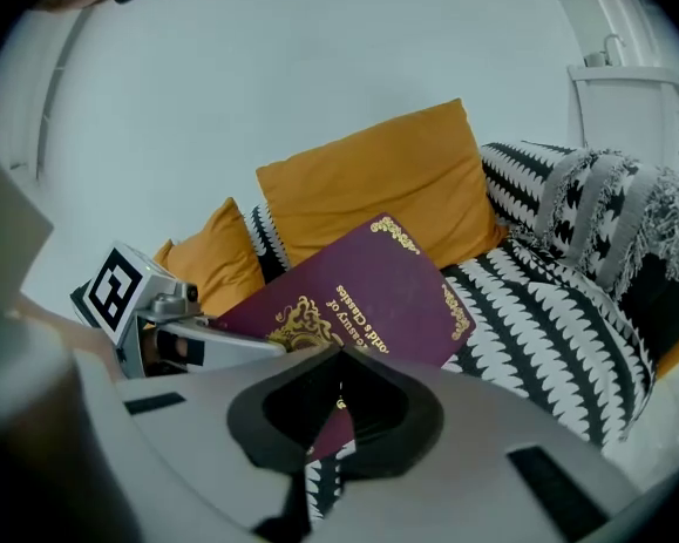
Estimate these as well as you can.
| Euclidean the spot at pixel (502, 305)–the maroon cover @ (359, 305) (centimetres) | 24.1 |
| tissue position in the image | No tissue in view |
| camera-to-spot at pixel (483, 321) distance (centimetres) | 21.3 |
